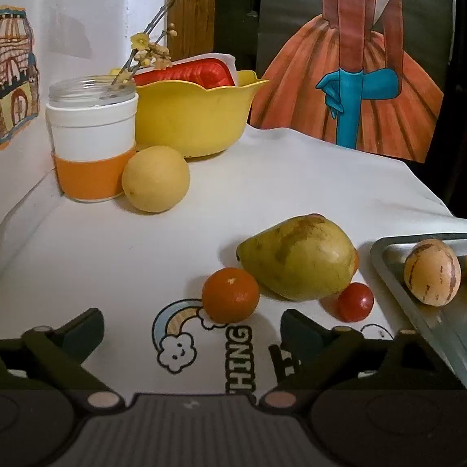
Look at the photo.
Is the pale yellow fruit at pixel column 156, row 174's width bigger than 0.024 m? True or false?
True
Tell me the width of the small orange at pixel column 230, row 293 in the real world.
Roughly 0.032 m
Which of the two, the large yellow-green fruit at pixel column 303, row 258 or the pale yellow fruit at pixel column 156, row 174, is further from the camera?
The pale yellow fruit
